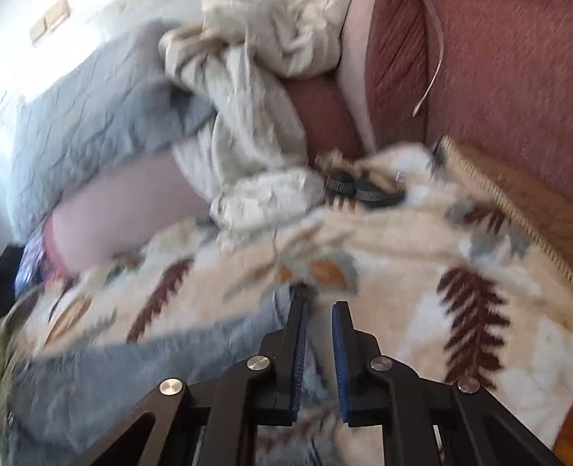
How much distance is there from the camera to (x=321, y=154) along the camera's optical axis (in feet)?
1.594

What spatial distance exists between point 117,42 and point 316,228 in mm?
627

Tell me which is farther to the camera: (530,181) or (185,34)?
(185,34)

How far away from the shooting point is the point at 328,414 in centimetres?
19.1

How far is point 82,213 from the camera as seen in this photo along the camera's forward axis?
0.510 m

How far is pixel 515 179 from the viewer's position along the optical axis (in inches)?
10.34

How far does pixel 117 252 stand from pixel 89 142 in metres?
0.238

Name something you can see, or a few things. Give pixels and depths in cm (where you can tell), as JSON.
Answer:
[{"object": "jeans", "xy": [135, 366], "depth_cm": 27.4}, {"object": "maroon cover", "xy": [542, 70]}]

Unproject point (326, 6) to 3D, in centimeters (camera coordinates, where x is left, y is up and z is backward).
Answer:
(-6.8, 46.9, -44.5)

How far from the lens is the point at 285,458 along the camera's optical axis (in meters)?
0.170

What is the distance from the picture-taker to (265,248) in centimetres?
38.3

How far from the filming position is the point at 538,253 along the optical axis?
0.628ft

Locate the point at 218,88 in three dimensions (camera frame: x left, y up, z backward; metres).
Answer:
(0.119, 0.239, -0.421)

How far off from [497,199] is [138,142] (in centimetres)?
56.7

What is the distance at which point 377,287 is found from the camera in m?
0.266

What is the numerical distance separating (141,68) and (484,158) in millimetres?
599

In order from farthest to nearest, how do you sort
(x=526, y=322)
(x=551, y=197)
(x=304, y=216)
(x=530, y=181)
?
(x=304, y=216)
(x=530, y=181)
(x=551, y=197)
(x=526, y=322)
